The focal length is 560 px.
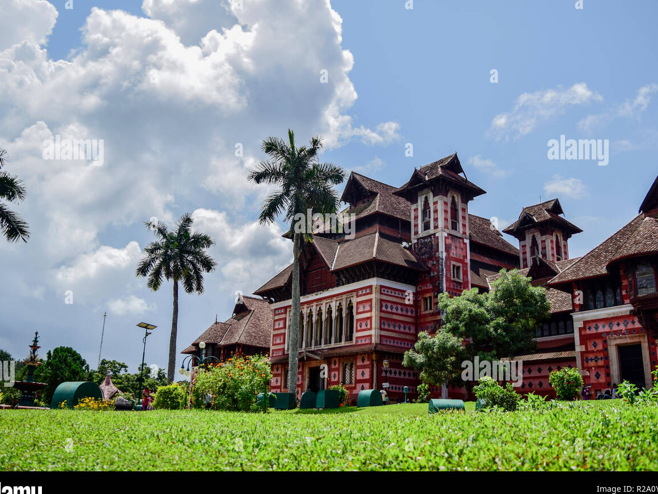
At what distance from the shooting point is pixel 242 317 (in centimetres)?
5639

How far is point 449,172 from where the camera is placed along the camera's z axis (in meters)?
41.8

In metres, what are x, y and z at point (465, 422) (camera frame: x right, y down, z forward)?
(2.80, 3.61, 11.47)

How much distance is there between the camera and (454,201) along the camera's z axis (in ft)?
138

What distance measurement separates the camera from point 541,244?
47.1m

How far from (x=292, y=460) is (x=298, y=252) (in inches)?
1020

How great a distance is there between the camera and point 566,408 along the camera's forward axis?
13.9m

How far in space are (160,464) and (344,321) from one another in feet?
103

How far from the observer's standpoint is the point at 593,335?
29.4m

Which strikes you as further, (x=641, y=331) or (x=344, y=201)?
(x=344, y=201)

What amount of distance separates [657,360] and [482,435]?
21687mm

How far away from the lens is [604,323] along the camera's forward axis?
29008 mm

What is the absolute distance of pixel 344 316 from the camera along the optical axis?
132 ft

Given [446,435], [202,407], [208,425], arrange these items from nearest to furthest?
[446,435] < [208,425] < [202,407]

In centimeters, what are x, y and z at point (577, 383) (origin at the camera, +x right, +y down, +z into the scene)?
(1151, 634, 2592)

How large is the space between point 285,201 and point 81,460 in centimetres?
2588

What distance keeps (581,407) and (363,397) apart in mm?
18574

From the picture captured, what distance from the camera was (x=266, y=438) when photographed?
36.0 feet

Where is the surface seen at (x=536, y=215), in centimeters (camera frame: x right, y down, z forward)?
(1769, -265, 4759)

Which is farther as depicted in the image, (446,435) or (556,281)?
(556,281)

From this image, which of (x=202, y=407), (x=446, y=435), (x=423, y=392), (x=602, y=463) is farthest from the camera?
(x=423, y=392)

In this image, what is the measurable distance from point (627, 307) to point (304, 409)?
17.6m

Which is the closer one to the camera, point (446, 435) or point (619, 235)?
point (446, 435)
